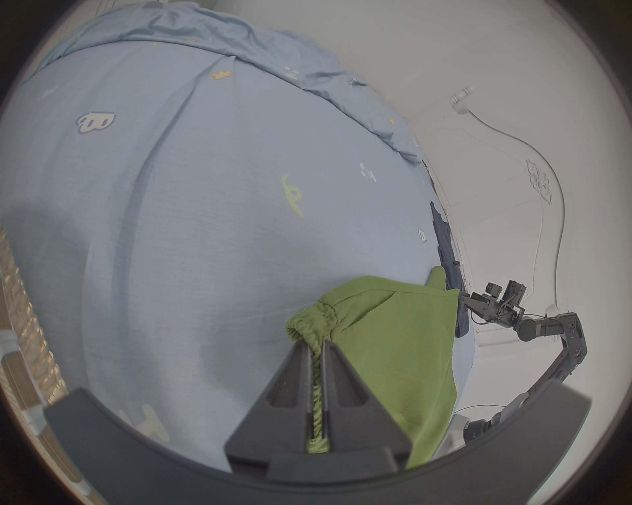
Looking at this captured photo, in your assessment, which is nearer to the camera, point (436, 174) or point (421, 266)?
point (421, 266)

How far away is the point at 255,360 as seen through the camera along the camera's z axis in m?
0.105

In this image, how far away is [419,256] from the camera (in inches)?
13.45

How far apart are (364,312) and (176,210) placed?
0.623ft

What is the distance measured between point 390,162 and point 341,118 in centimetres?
19.4

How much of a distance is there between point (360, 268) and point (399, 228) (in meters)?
0.169

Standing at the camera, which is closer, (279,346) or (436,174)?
(279,346)

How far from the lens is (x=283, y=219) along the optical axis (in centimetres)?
15.7

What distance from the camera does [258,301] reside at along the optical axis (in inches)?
4.75

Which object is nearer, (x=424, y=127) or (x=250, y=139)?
(x=250, y=139)

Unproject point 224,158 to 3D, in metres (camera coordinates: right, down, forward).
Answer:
(-0.085, -0.088, 0.136)

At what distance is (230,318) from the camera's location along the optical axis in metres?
0.105

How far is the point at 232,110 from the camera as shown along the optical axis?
0.515 ft

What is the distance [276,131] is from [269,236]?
15.0cm

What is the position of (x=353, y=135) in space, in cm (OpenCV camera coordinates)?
(8.6, -26.7, 33.9)

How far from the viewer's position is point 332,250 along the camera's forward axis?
7.24 inches

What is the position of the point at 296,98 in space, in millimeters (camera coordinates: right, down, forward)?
(-37, -290, 253)

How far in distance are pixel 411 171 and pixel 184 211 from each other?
0.736 m

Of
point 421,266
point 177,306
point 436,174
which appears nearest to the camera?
point 177,306

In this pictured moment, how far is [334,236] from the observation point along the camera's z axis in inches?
7.55

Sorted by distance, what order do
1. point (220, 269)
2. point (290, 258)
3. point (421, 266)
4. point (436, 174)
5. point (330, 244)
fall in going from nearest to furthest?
point (220, 269), point (290, 258), point (330, 244), point (421, 266), point (436, 174)

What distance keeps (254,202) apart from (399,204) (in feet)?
1.081

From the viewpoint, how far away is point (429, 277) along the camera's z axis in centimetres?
34.3
